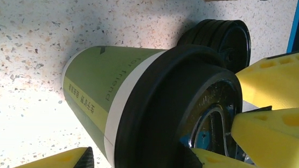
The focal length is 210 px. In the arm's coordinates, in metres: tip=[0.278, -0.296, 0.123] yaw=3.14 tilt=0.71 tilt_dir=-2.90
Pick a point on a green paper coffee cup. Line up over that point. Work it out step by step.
Green paper coffee cup: at (95, 98)
Spot straight below the gripper: (138, 158)
Offset right in the image ≈ -0.001 m
Offset up in the image ≈ 0.018 m
Image right, in the arm's axes = (cos(yaw), sin(yaw)) = (cos(3.14), sin(3.14)) = (-1.000, 0.002)
Image up, in the arm's axes = (-sin(yaw), cos(yaw)) = (-0.002, -1.000)
Move = offset right × image right + offset up × image up = -0.001 × (-1.000, 0.002) + 0.018 × (-0.002, -1.000) = (0.001, -0.018) m
Goal = tip + move = (0.278, -0.296) + (0.001, -0.018) = (0.279, -0.314) m
Length of the move = √(0.001² + (-0.018)²) = 0.018 m
Lined up to begin with (within 0.02 m)? 0.018 < 0.02, so yes
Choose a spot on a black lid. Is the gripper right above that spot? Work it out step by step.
Black lid: at (178, 130)
Spot straight below the gripper: (138, 158)
Offset right in the image ≈ 0.008 m
Offset up in the image ≈ 0.018 m
Image right, in the arm's axes = (cos(yaw), sin(yaw)) = (cos(3.14), sin(3.14)) = (-1.000, 0.002)
Image up, in the arm's axes = (-sin(yaw), cos(yaw)) = (-0.002, -1.000)
Move = offset right × image right + offset up × image up = 0.008 × (-1.000, 0.002) + 0.018 × (-0.002, -1.000) = (-0.008, -0.018) m
Goal = tip + move = (0.278, -0.296) + (-0.008, -0.018) = (0.270, -0.314) m
Length of the move = √((-0.008)² + (-0.018)²) = 0.01970 m
Lined up (within 0.02 m)? 0.01970 < 0.02, so yes
